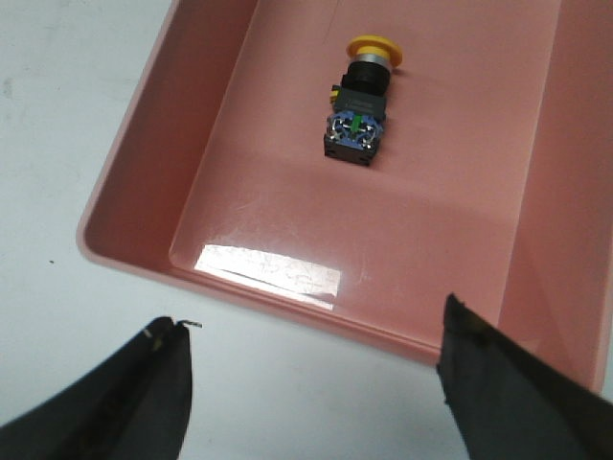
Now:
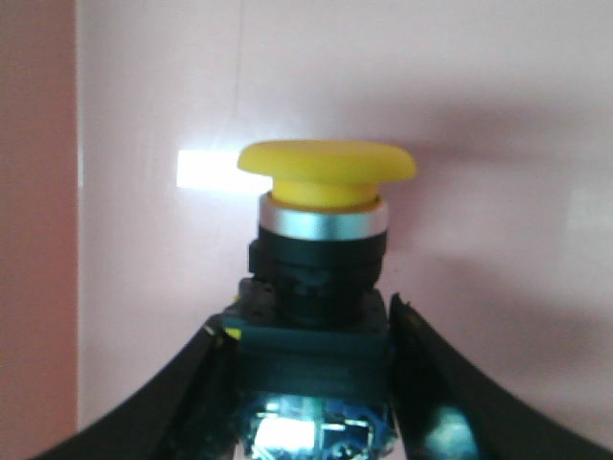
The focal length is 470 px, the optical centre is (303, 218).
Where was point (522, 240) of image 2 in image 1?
[450, 128]
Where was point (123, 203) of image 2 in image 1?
[257, 73]
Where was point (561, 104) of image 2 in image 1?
[473, 71]
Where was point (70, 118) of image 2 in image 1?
[245, 28]
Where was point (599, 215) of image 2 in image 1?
[487, 122]
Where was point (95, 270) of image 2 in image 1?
[233, 102]
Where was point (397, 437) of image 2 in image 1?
on the gripper
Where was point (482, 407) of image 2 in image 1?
on the gripper
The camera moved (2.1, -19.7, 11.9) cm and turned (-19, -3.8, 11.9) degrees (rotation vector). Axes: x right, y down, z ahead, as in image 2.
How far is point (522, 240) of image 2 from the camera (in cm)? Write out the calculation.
Match in image 1: (450, 128)
Lens distortion: small
Without the rotation = (450, 128) rotated by (19, 3.8, -11.9) degrees = (466, -95)
Parallax in y = -95 − 240 = -335 px
Pixels from centre = -95 − 218 = -313 px
Depth = (focal length × move down − pixels from centre × move ahead) ÷ parallax = (470 × (-19.7) − (-313) × 11.9) ÷ (-335) = (-9259 − (-3724.7)) ÷ (-335) = -5534.3 ÷ (-335) = 16.5 cm
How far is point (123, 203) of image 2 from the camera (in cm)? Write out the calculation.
Match in image 1: (257, 73)
Lens distortion: small
Without the rotation = (257, 73) rotated by (19, 3.8, -11.9) degrees = (231, -110)
Parallax in y = -110 − 203 = -313 px
Pixels from centre = -110 − 218 = -328 px
Depth = (focal length × move down − pixels from centre × move ahead) ÷ parallax = (470 × (-19.7) − (-328) × 11.9) ÷ (-313) = (-9259 − (-3903.2)) ÷ (-313) = -5355.8 ÷ (-313) = 17.1 cm
